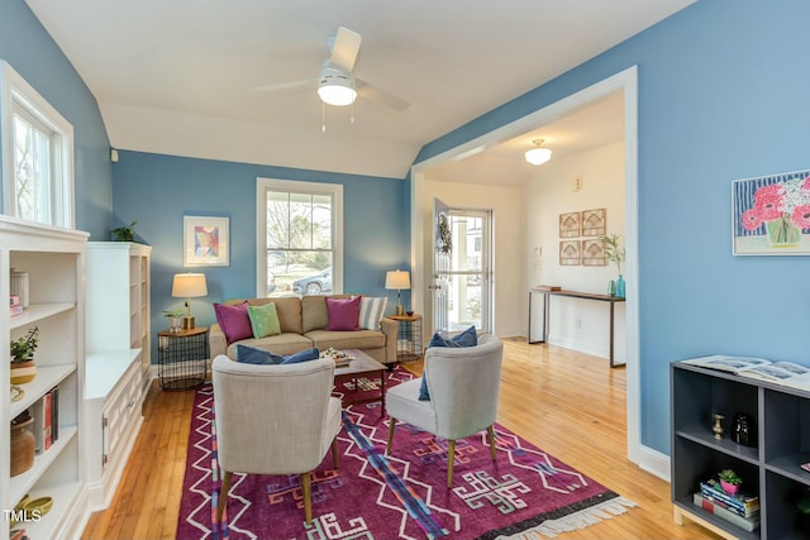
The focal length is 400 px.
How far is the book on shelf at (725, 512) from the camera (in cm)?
190.7
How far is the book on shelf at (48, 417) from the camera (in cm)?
179.4
